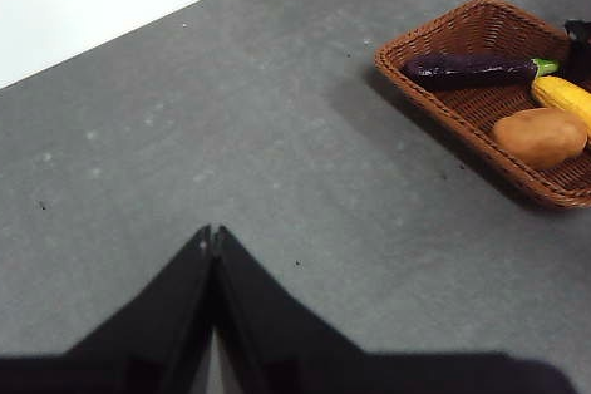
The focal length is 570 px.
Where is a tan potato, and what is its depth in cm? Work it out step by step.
Pixel: (541, 138)
Endpoints: (529, 109), (553, 167)
Apparent span = √((553 − 529)² + (167 − 109)²) = 63 px
Physical span ≈ 6.2 cm
Distance from the camera = focal length × physical span ÷ apparent span = 570 × 6.2 ÷ 63 = 56.1 cm
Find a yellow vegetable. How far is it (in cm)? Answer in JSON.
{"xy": [574, 103], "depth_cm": 61.4}
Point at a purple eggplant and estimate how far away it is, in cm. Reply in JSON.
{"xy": [467, 70], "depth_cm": 67.0}
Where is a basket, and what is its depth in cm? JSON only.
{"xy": [473, 30], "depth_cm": 74.6}
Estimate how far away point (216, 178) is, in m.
0.685
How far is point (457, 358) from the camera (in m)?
0.057
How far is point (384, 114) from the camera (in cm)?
70.2
